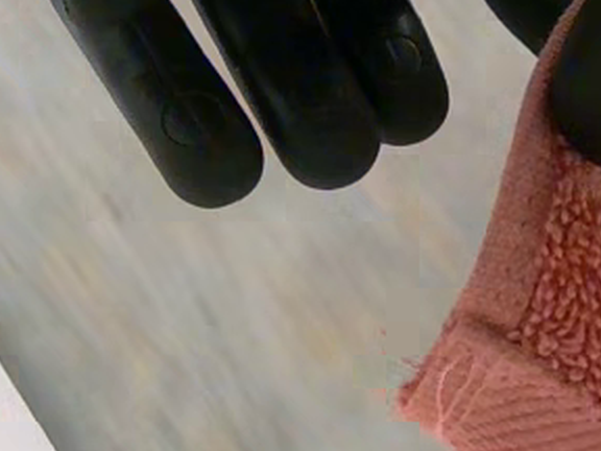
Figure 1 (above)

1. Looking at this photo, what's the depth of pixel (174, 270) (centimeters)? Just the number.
53.0
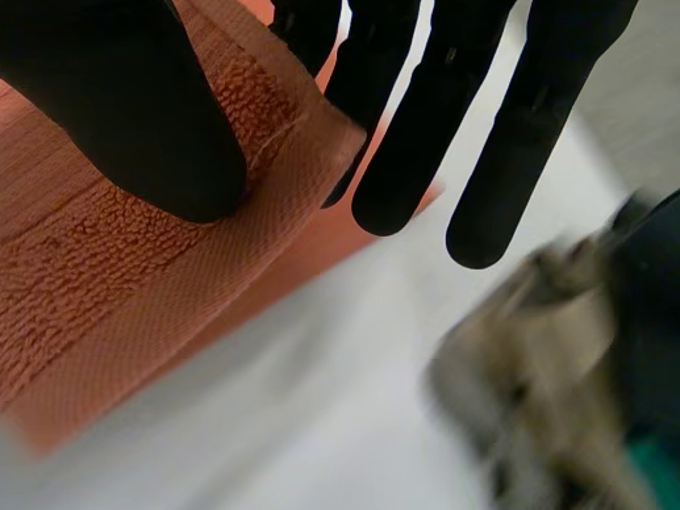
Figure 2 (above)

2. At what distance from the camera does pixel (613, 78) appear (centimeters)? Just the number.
54.8
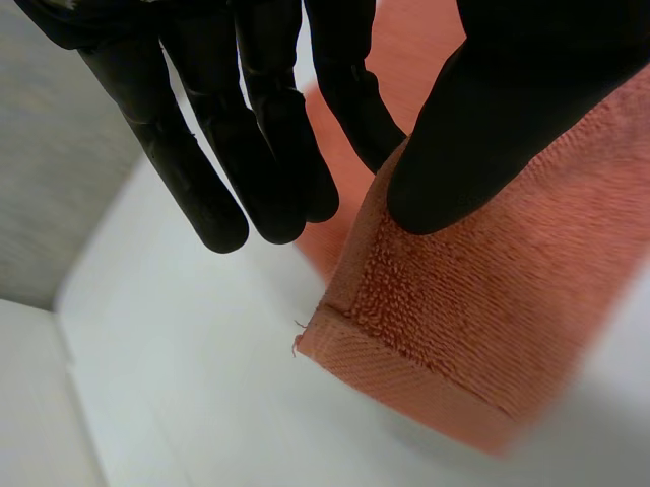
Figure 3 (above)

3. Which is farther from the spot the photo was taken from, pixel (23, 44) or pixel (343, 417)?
pixel (23, 44)
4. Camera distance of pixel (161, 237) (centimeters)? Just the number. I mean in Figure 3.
45.5
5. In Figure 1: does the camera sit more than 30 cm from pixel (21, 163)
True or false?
True.
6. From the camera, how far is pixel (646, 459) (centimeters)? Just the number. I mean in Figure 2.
20.3
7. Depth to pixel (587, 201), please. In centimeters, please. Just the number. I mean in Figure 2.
49.9
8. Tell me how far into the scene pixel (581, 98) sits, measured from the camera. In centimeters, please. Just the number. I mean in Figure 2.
57.2
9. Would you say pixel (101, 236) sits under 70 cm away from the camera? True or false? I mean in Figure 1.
True.
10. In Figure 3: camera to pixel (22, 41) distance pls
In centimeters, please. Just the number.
46.7
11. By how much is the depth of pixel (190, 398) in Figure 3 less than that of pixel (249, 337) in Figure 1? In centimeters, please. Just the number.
19.4
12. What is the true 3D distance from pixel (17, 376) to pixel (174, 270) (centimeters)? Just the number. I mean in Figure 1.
11.9
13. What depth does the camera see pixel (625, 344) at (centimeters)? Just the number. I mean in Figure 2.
20.4
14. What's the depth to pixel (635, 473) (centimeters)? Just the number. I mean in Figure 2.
20.8
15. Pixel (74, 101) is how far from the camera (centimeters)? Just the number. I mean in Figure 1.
55.3
